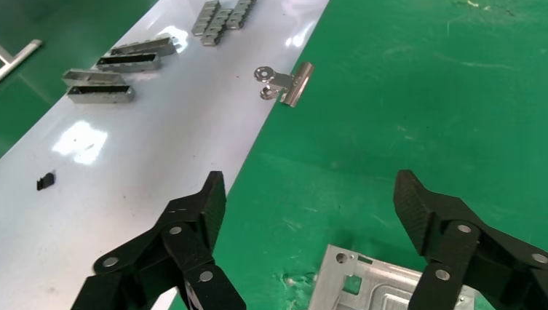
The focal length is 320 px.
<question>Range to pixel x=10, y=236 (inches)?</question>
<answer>17.8 in</answer>
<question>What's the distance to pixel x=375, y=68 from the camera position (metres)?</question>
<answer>0.375 m</answer>
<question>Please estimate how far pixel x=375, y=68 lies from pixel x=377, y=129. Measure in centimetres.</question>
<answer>9.3 cm</answer>
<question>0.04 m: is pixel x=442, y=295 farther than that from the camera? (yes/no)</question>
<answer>yes</answer>
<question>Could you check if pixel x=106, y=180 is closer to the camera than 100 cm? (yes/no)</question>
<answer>yes</answer>
